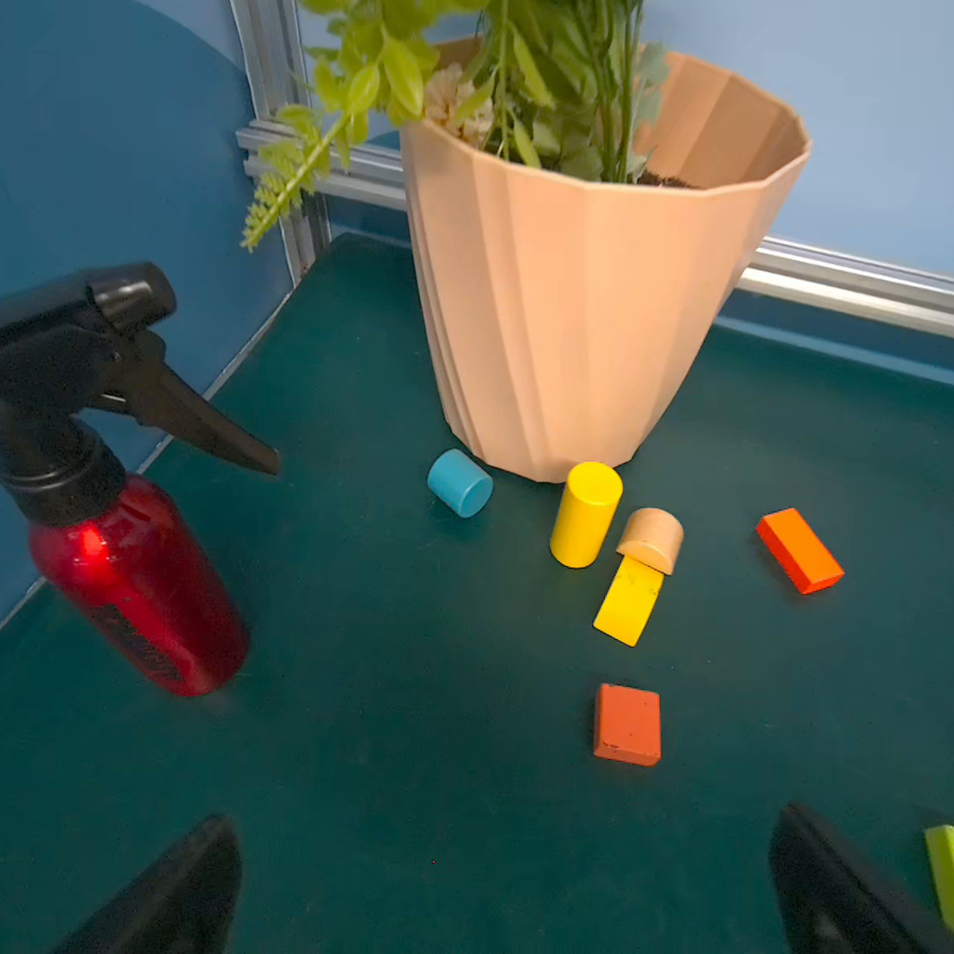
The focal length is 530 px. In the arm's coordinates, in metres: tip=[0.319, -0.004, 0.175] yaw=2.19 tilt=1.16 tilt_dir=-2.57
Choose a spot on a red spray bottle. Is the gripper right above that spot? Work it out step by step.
Red spray bottle: at (60, 349)
Where the gripper would land: (456, 915)
Error right in the image ≈ -0.118 m
Error up in the image ≈ 0.099 m
Image right, in the arm's axes = (cos(yaw), sin(yaw)) = (cos(2.19), sin(2.19)) = (-0.580, 0.814)
Image up, in the arm's axes = (-sin(yaw), cos(yaw)) = (-0.814, -0.580)
Move = error right × image right + error up × image up = -0.118 × (-0.580, 0.814) + 0.099 × (-0.814, -0.580) = (-0.012, -0.153) m
Goal = tip + move = (0.319, -0.004) + (-0.012, -0.153) = (0.307, -0.157) m
Length of the move = √((-0.012)² + (-0.153)²) = 0.153 m
Lined up (within 0.02 m)? 0.153 ≥ 0.02, so no
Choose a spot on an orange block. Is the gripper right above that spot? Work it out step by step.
Orange block: at (812, 568)
Where the gripper would land: (456, 915)
Error right in the image ≈ 0.200 m
Error up in the image ≈ 0.157 m
Image right, in the arm's axes = (cos(yaw), sin(yaw)) = (cos(2.19), sin(2.19)) = (-0.580, 0.814)
Image up, in the arm's axes = (-sin(yaw), cos(yaw)) = (-0.814, -0.580)
Move = error right × image right + error up × image up = 0.200 × (-0.580, 0.814) + 0.157 × (-0.814, -0.580) = (-0.244, 0.072) m
Goal = tip + move = (0.319, -0.004) + (-0.244, 0.072) = (0.075, 0.068) m
Length of the move = √((-0.244)² + 0.072²) = 0.254 m
Lined up (within 0.02 m)? 0.254 ≥ 0.02, so no
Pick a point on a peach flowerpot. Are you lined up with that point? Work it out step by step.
Peach flowerpot: at (579, 280)
Where the gripper would land: (456, 915)
Error right in the image ≈ 0.034 m
Error up in the image ≈ 0.196 m
Image right, in the arm's axes = (cos(yaw), sin(yaw)) = (cos(2.19), sin(2.19)) = (-0.580, 0.814)
Image up, in the arm's axes = (-sin(yaw), cos(yaw)) = (-0.814, -0.580)
Move = error right × image right + error up × image up = 0.034 × (-0.580, 0.814) + 0.196 × (-0.814, -0.580) = (-0.179, -0.086) m
Goal = tip + move = (0.319, -0.004) + (-0.179, -0.086) = (0.140, -0.090) m
Length of the move = √((-0.179)² + (-0.086)²) = 0.199 m
Lined up (within 0.02 m)? 0.199 ≥ 0.02, so no
